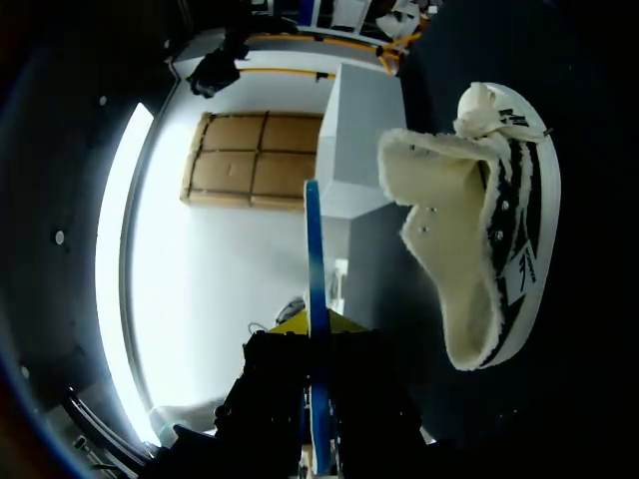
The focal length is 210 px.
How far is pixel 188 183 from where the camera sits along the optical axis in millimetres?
1365

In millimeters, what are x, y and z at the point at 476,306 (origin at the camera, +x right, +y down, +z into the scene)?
(137, 61, 139)

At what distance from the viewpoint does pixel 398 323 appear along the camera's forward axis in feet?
1.086

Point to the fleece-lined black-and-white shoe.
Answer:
[489,250]

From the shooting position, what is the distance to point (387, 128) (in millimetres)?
345

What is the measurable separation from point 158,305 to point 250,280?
882mm

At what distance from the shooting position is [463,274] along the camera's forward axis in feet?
0.479

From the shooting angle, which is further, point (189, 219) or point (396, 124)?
point (189, 219)

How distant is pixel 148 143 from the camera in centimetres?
132.5

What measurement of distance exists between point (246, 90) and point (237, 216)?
1198mm

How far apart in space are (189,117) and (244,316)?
180.6cm

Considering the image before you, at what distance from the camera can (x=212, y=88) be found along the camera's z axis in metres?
1.041

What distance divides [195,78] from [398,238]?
159.6cm

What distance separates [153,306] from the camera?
129.9 centimetres

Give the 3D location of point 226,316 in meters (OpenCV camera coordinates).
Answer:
(-0.699, 0.601, 1.406)

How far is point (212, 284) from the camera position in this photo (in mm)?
1409

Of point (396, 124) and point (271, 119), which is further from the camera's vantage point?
point (271, 119)

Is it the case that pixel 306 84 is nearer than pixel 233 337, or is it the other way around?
pixel 233 337
